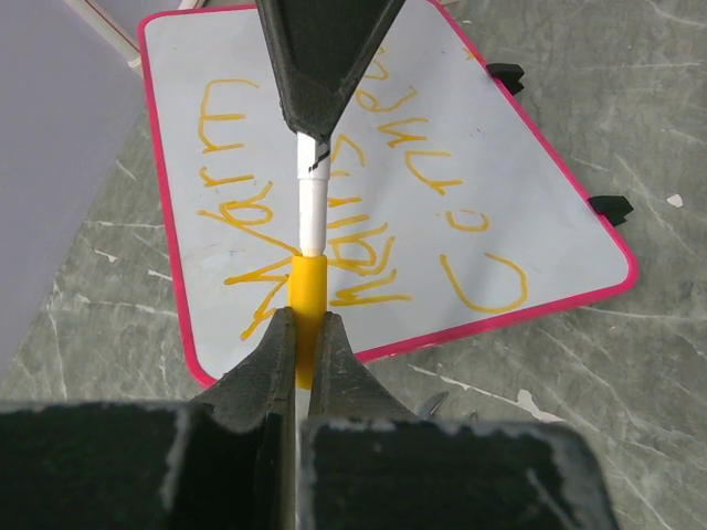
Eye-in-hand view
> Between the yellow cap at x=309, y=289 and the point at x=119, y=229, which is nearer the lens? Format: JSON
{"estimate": "yellow cap at x=309, y=289"}
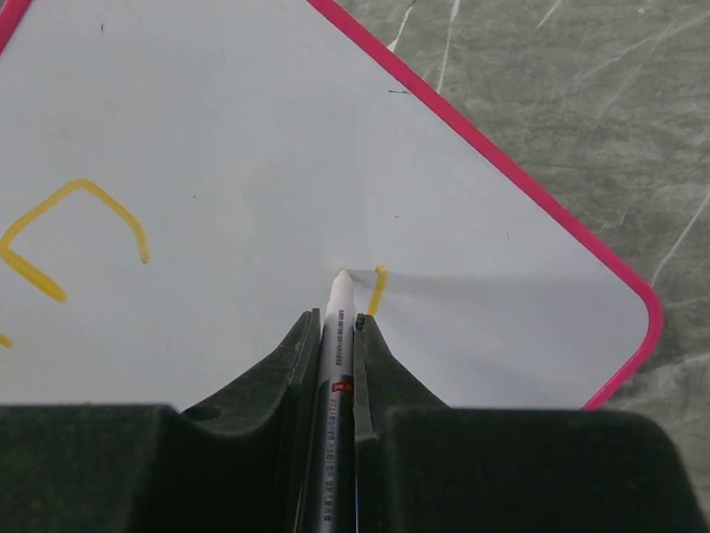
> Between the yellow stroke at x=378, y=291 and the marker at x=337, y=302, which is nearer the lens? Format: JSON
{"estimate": "marker"}
